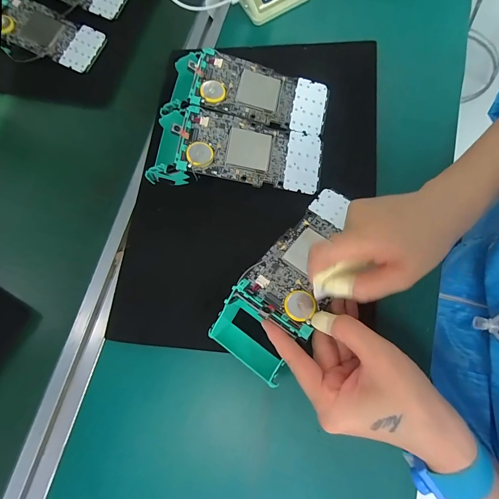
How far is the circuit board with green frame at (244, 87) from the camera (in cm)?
32.5
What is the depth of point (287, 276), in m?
0.248
